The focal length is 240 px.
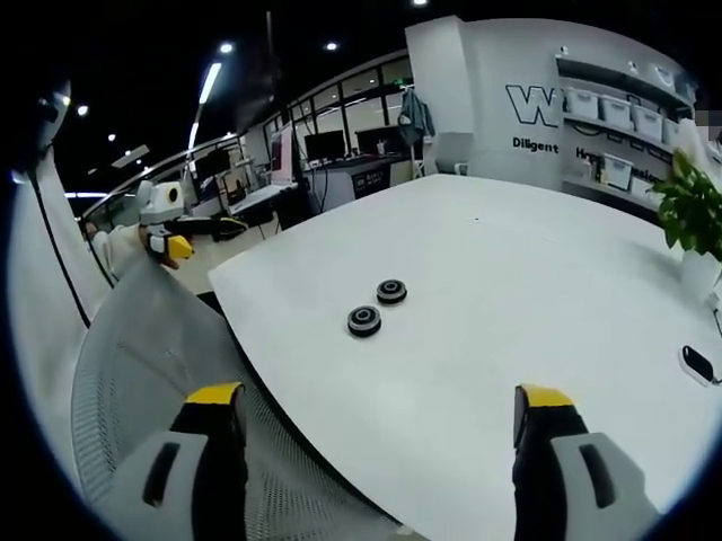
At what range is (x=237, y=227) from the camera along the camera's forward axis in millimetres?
364

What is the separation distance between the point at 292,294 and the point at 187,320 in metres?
0.189

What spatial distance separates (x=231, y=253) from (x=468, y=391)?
3.196 metres

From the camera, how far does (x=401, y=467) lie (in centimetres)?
15.3

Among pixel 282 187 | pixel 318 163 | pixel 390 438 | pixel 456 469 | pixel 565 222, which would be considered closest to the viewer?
pixel 456 469

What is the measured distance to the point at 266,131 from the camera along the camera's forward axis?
455.1 centimetres

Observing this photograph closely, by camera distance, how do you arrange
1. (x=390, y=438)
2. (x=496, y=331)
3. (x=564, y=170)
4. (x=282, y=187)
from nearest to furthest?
(x=390, y=438) → (x=496, y=331) → (x=282, y=187) → (x=564, y=170)

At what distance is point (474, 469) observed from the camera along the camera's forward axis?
13.6cm

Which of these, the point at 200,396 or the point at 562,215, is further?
the point at 562,215

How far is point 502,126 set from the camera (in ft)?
6.318

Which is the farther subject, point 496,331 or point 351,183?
point 351,183

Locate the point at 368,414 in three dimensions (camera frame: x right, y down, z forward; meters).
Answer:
(-0.005, 0.133, 0.204)

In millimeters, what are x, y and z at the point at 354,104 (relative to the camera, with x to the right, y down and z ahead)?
(-329, -3081, 3446)

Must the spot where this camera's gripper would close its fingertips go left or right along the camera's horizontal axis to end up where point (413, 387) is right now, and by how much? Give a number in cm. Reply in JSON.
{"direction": "right", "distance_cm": 3.7}

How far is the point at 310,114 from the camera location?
4.173 metres

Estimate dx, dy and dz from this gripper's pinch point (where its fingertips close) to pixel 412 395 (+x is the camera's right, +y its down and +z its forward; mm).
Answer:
(35, 57, 90)

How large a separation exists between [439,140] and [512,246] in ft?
7.814

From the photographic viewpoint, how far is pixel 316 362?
0.268 meters

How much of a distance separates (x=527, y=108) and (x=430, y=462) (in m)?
2.850

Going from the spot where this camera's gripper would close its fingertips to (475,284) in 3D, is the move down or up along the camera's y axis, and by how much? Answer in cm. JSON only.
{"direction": "up", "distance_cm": 5.0}

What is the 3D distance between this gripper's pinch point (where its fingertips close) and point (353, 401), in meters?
0.116

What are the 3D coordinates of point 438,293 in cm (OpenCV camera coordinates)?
(9.6, 2.5, 34.5)

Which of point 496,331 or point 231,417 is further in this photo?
point 496,331

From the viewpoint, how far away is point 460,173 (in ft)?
6.284

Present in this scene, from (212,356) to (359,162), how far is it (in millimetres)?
2358

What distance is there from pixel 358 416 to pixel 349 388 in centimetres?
3.6

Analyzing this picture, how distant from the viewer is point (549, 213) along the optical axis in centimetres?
57.2
